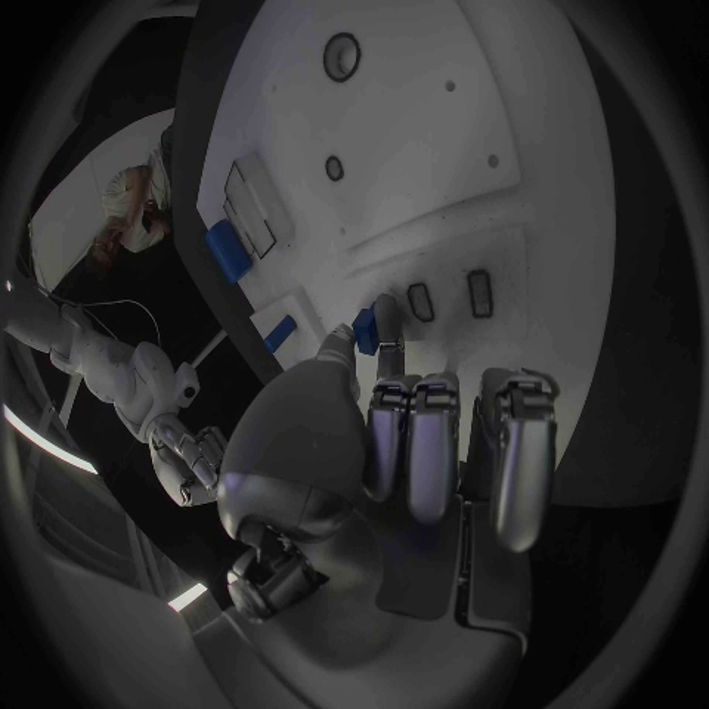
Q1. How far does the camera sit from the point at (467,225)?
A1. 3.4 inches

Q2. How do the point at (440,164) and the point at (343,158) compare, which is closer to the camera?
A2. The point at (440,164)

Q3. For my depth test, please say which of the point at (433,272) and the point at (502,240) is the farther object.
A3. The point at (433,272)

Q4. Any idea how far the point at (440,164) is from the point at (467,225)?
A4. 1.1 inches

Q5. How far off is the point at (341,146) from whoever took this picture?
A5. 3.4 inches

